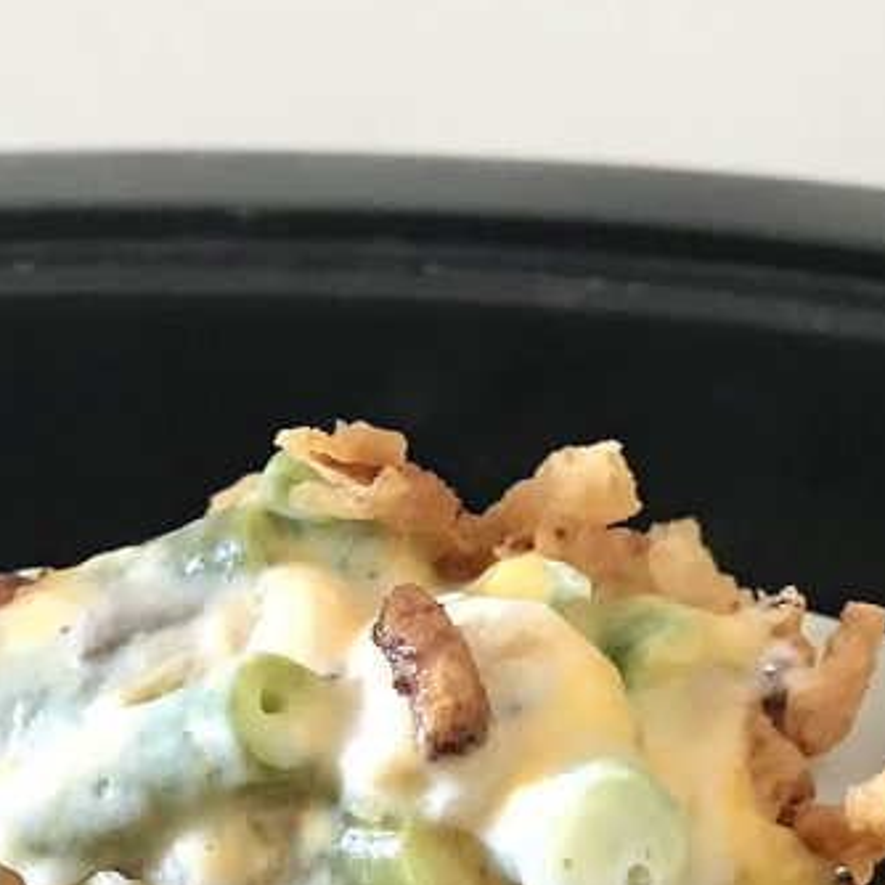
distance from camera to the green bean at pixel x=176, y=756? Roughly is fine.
Its depth is about 24 centimetres.
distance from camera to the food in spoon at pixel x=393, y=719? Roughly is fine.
Its depth is about 24 centimetres.
